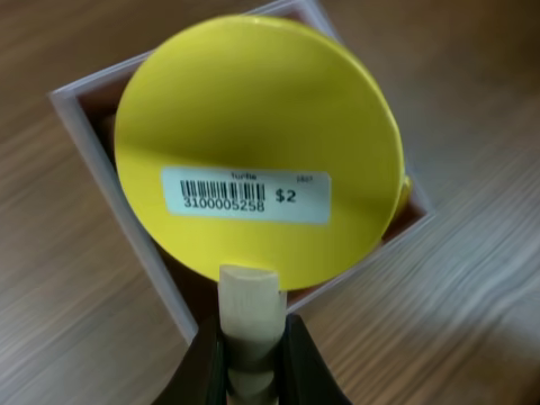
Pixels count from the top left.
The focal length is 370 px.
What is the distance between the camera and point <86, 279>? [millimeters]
The camera is 288 mm from point <86, 279>.
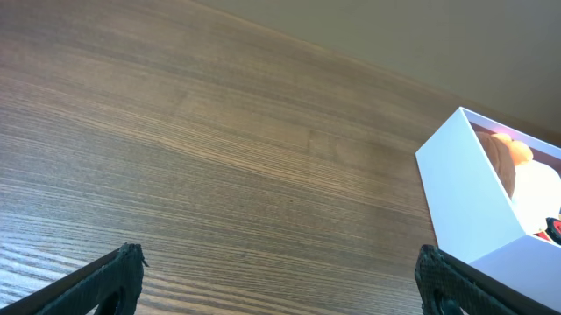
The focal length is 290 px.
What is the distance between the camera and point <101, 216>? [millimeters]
The camera is 219 mm from point <101, 216>.
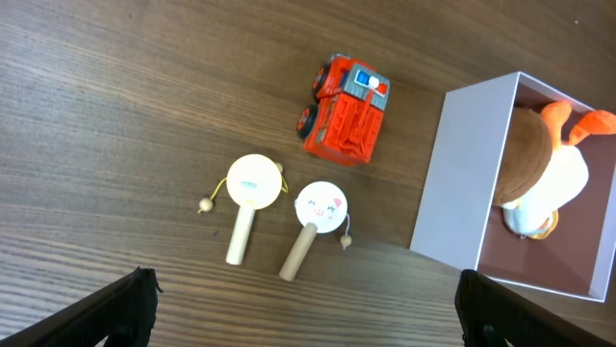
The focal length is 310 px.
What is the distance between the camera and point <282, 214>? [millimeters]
The camera is 309 mm from point <282, 214>.
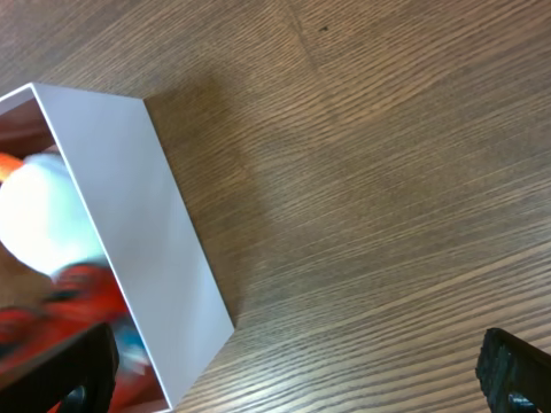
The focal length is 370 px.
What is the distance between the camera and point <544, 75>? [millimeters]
The camera is 206 mm from point <544, 75>.
